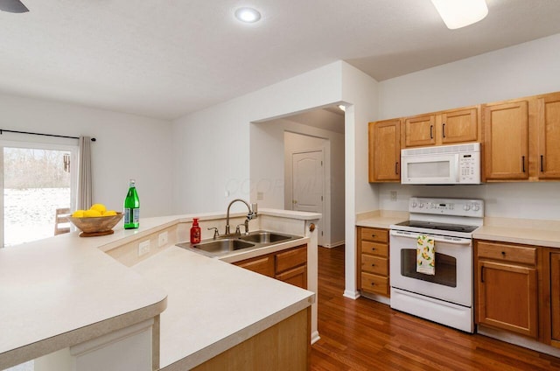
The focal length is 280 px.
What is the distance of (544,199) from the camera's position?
101 inches

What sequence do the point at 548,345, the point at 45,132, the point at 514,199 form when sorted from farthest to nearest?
the point at 45,132, the point at 514,199, the point at 548,345

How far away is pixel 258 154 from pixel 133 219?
2535mm

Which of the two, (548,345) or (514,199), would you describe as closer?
(548,345)

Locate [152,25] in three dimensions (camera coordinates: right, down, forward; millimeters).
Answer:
(-1053, -1321, 2287)

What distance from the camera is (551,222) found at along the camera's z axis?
253 centimetres

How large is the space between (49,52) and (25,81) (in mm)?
1145

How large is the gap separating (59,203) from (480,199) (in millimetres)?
5765

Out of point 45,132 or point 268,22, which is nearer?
point 268,22

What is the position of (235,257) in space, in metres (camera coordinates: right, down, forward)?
(-0.29, 0.48, 1.82)

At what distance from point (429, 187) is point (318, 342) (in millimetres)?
2137

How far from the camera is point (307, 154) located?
5.64 metres

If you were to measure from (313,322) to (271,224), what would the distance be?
0.92 metres

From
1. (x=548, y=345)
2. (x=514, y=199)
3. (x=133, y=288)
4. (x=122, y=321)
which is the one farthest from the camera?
(x=514, y=199)

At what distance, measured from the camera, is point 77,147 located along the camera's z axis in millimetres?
4492

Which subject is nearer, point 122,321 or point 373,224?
point 122,321

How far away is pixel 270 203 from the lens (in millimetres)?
4238

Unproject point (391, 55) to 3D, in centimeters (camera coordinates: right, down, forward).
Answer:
(117, -136, 289)

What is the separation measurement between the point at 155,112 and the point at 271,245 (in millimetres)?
4051

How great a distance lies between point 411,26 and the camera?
92.4 inches

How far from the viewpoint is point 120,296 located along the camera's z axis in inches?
24.6

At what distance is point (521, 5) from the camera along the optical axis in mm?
2098

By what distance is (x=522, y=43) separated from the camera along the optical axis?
2674 mm
